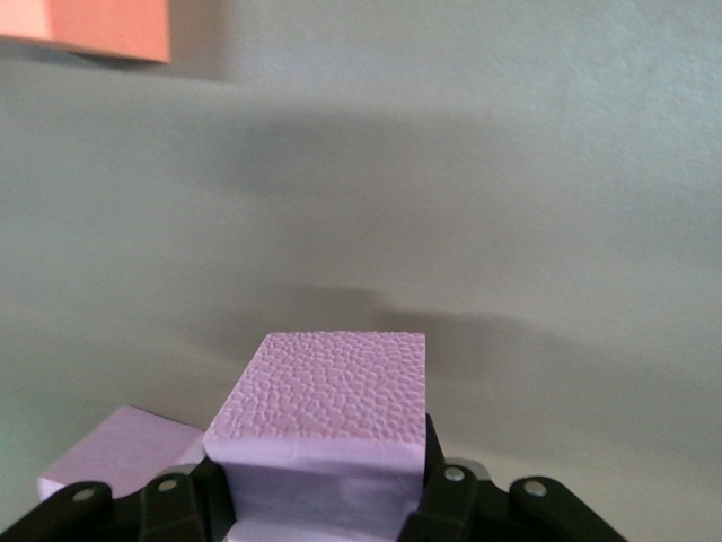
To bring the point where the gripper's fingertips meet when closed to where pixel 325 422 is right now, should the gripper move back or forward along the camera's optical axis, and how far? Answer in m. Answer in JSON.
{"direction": "back", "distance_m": 0.045}

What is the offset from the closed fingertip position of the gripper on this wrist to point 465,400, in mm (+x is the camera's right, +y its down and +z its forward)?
(63, 5, 59)

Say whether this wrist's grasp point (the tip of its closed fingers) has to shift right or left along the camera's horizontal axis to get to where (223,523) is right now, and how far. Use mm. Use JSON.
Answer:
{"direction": "left", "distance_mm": 18}

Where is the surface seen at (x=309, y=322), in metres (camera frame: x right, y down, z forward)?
(-0.029, 0.026, 0.230)

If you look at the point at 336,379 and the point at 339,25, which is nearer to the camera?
the point at 336,379

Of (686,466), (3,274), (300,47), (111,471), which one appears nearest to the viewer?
(300,47)

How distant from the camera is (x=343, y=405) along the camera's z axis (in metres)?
0.125

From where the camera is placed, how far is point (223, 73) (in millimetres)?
198

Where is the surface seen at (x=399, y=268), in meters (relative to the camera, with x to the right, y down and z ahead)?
(0.017, -0.002, 0.208)

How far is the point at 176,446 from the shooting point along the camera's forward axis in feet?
0.845

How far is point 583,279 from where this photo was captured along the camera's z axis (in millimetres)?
190

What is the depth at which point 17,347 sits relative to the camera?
0.291 meters

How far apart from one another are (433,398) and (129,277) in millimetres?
184

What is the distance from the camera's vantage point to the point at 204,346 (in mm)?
252

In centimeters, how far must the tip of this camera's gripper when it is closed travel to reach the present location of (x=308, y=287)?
8.1

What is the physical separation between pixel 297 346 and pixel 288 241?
2.90 inches

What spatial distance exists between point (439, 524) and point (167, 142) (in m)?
0.206

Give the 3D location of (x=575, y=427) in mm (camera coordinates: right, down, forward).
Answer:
(104, 76, 213)

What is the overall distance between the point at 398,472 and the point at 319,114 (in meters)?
0.149

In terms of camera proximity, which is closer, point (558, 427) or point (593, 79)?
point (593, 79)

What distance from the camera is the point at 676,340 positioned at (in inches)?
7.42

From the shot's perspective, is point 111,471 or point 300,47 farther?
point 111,471

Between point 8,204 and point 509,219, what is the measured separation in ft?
0.912

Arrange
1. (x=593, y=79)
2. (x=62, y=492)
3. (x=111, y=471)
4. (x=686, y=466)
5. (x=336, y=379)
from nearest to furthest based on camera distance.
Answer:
1. (x=62, y=492)
2. (x=336, y=379)
3. (x=593, y=79)
4. (x=686, y=466)
5. (x=111, y=471)

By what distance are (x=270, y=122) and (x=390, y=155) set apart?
0.058 meters

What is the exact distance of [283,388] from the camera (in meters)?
0.135

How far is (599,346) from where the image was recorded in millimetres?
197
